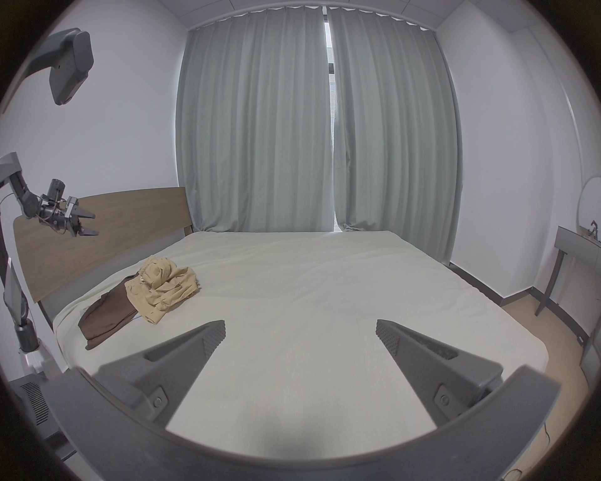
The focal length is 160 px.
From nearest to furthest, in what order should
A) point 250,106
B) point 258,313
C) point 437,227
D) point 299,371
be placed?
point 299,371
point 258,313
point 250,106
point 437,227

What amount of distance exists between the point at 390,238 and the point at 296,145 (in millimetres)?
1102

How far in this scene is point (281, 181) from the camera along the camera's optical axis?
4.452 feet

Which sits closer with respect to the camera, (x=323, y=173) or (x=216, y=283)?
(x=216, y=283)

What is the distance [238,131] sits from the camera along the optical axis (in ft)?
3.933

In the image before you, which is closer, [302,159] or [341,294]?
[341,294]

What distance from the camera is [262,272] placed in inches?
29.44

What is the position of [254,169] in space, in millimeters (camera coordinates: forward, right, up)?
(1316, -394, 622)

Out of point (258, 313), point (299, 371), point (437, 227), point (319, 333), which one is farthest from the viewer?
point (437, 227)

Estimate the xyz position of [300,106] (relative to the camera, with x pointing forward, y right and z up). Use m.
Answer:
(1.131, -0.002, 1.138)

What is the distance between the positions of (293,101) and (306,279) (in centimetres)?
143.9

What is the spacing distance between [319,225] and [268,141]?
0.873 m

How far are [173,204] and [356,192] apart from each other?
163.6 centimetres

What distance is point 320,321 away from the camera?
0.450 meters

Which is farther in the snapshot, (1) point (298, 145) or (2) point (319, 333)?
(1) point (298, 145)

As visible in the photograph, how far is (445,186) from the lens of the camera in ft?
3.940

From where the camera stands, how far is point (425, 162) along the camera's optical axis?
117.9cm

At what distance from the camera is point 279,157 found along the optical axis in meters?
1.282

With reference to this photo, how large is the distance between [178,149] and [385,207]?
2083 mm

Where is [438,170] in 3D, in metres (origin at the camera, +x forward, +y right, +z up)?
(1.176, 1.309, 0.667)

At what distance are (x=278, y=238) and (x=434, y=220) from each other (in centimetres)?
153.7

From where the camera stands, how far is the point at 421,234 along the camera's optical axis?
4.539 feet

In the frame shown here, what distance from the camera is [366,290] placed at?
1.917 ft
